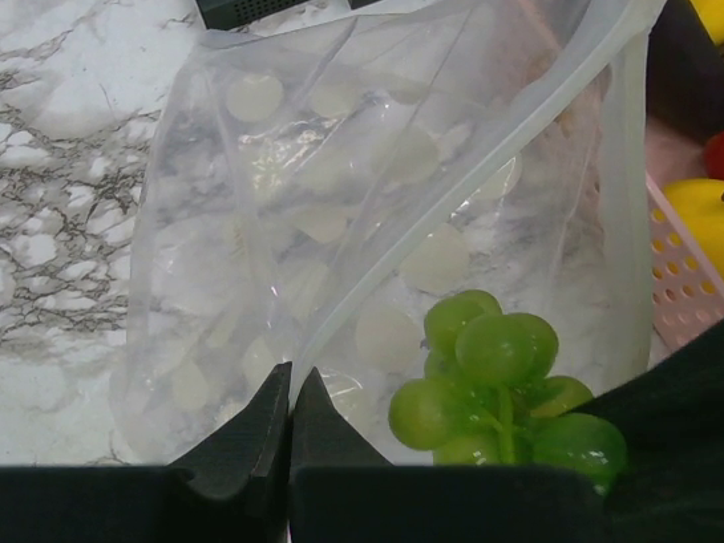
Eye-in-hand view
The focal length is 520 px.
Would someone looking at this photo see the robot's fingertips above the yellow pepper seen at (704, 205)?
no
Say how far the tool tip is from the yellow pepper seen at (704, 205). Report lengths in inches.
10.2
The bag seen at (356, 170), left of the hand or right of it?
right
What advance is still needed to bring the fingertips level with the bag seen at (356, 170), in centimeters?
19.7
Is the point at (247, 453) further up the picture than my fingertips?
no
